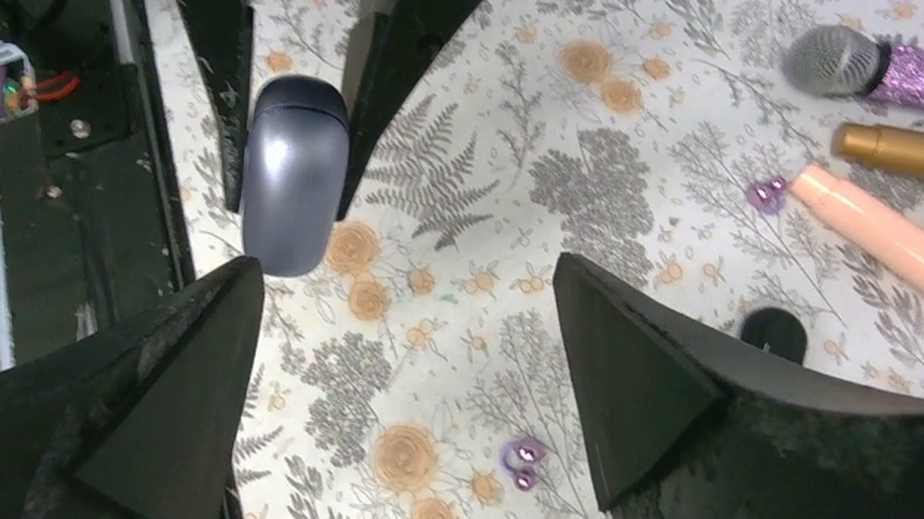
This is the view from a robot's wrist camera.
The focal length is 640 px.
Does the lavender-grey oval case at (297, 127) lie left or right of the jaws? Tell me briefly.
Confirmed: left.

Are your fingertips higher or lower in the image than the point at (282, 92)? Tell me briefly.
The fingertips are lower in the image.

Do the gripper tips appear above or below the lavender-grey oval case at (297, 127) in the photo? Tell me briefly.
In the photo, the gripper tips are below the lavender-grey oval case at (297, 127).

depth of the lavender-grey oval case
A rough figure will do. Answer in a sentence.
I'd say 17 cm.

